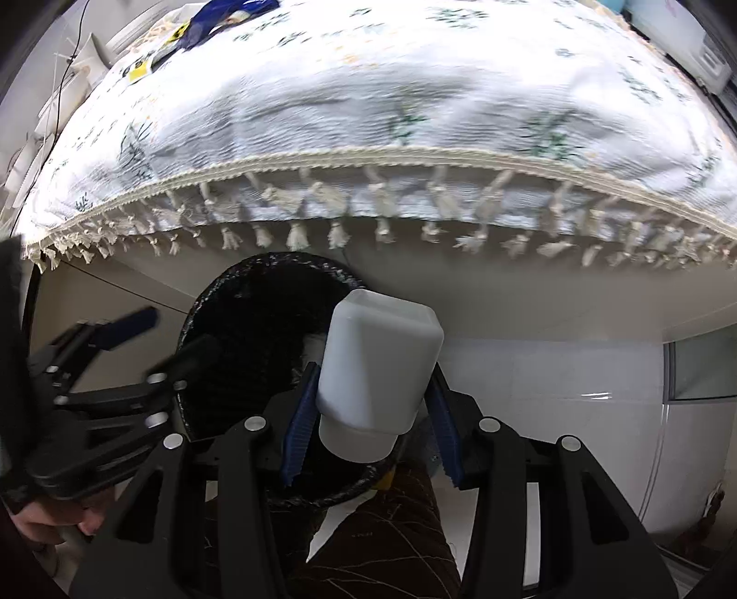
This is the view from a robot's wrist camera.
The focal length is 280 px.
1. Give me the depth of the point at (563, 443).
It's roughly 6.2 centimeters from the lens.
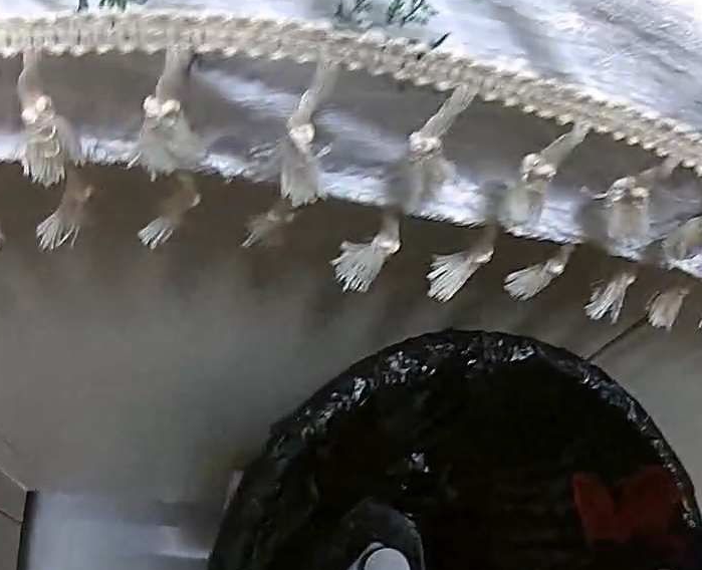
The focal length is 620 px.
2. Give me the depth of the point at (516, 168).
It's roughly 15.5 centimeters from the lens.
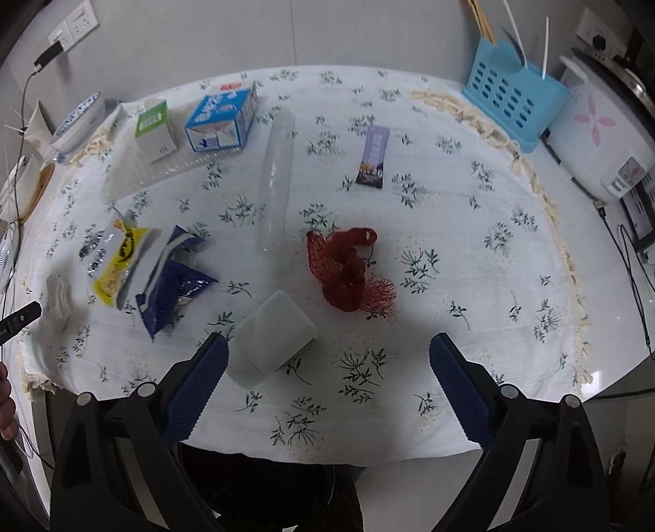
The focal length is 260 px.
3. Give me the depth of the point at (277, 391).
It's roughly 18.2 centimeters from the lens.
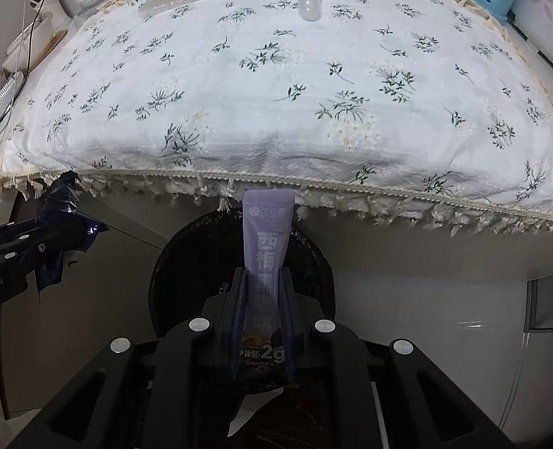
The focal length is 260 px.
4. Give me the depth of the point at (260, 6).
It's roughly 23.1 centimeters from the lens.
